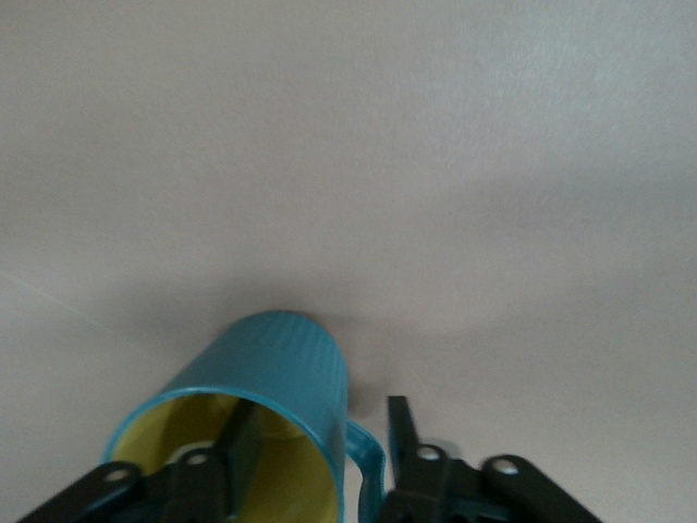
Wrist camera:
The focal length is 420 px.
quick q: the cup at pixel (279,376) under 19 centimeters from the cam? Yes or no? Yes
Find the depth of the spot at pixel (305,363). About 16.1 centimeters
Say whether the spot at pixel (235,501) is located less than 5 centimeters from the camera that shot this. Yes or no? No
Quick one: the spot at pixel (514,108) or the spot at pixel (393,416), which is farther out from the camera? The spot at pixel (514,108)
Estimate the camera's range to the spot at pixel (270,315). About 19.6 centimeters
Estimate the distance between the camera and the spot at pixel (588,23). About 18.0 centimeters
